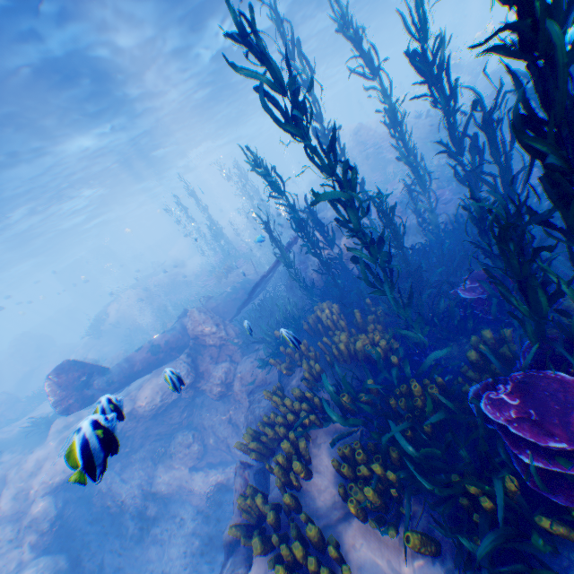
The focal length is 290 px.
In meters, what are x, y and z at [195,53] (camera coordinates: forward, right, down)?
(16.20, -5.19, -13.19)

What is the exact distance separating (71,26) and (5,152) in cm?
795

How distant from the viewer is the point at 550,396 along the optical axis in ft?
10.2

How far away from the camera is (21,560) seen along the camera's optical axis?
9.67m

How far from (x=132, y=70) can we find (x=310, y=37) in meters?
17.9

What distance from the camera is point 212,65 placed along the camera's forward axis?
18766 millimetres

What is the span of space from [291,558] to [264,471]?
3.01m

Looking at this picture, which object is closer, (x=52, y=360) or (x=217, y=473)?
(x=217, y=473)

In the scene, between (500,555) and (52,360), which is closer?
(500,555)

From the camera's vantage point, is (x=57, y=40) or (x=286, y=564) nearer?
(x=286, y=564)

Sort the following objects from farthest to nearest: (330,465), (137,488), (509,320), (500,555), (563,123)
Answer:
(137,488) > (509,320) > (330,465) > (500,555) > (563,123)

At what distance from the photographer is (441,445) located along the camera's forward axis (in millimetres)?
3777

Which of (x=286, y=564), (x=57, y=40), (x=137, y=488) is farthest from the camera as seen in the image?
(x=137, y=488)

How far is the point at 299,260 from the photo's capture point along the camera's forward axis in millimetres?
15500

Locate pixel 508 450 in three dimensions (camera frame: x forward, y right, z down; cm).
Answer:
(335, 259, 191)

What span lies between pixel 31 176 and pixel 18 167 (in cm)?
200

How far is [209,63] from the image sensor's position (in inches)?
718

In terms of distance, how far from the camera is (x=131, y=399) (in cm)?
1254

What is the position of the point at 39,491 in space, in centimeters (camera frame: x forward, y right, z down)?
(1081, -934, 772)

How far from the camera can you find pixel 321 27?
2411 cm

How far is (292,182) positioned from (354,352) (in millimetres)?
32681

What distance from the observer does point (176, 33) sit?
13680 mm

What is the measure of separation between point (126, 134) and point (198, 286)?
12.1m
